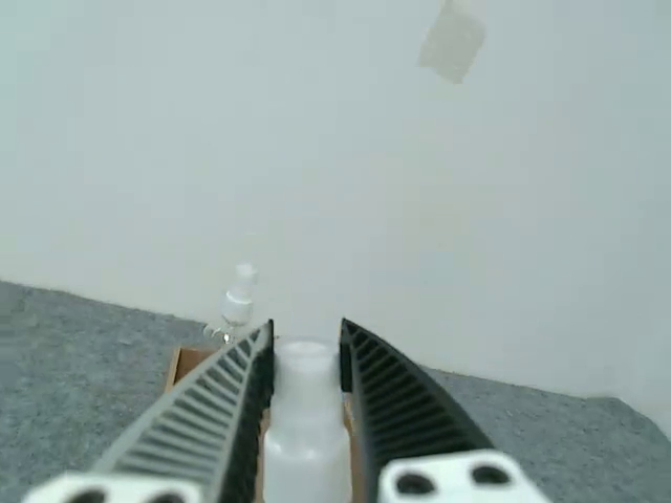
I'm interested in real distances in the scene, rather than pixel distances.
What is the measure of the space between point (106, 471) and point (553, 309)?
672 mm

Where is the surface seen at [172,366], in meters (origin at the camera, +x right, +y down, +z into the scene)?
(-0.126, 0.088, 0.371)

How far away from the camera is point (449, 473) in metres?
0.073

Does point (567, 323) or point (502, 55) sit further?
point (567, 323)

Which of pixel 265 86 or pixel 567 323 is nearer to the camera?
pixel 265 86

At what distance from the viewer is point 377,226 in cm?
54.8

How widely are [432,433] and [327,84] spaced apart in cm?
43.3

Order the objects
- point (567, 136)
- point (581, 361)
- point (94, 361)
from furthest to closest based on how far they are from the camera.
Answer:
point (581, 361) > point (567, 136) > point (94, 361)

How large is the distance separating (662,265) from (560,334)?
0.167 m

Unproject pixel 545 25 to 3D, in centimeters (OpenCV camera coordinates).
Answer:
(21.3, -22.9, 47.8)

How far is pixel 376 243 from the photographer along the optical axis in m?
0.558

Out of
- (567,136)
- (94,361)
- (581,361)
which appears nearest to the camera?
(94,361)

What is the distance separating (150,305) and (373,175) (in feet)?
0.943

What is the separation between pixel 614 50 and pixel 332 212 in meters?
0.344

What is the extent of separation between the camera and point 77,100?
43.1 cm

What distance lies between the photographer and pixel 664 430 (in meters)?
0.715

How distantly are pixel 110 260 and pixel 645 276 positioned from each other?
68.8 cm

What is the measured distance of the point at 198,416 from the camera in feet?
0.294

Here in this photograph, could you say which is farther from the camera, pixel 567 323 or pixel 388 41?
pixel 567 323

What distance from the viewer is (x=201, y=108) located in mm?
456

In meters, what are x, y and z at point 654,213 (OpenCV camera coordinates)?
(0.415, -0.052, 0.613)

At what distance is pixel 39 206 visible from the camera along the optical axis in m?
0.463

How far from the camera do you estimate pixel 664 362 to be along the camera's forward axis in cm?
72.5
